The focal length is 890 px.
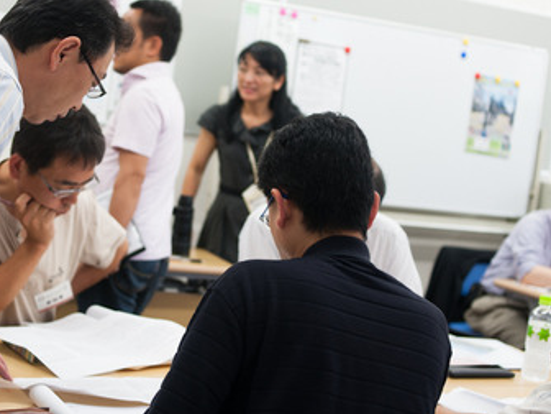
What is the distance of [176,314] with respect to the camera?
13.1 ft

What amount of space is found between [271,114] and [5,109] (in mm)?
3005

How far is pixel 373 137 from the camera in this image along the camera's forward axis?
5.13 m

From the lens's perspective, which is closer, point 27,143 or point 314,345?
point 314,345

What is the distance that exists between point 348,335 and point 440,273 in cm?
361

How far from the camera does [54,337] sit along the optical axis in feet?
7.19

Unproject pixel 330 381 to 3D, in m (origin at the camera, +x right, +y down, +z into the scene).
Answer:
(0.08, 0.27, 1.39)

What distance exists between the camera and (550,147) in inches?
227

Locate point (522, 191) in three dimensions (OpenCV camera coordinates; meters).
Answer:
(1.52, -0.10, 5.65)

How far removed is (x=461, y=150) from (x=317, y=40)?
118cm

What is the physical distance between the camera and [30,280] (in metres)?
2.42

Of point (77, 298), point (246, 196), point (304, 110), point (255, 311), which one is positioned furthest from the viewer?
point (304, 110)

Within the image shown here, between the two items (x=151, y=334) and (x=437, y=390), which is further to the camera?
(x=151, y=334)

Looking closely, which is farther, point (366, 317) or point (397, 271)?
point (397, 271)

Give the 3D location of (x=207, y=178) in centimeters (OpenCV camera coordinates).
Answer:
(-36, -15, 474)

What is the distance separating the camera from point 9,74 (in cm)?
134

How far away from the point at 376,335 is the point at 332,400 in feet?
0.41

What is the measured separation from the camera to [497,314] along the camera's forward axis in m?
4.54

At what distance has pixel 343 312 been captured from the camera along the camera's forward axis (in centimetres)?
142

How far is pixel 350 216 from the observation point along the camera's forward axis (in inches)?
59.8

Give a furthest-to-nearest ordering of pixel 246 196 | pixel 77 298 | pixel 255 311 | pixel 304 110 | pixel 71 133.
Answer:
pixel 304 110, pixel 246 196, pixel 77 298, pixel 71 133, pixel 255 311

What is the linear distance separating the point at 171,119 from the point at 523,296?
6.94 ft

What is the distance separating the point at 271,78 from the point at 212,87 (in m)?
0.68
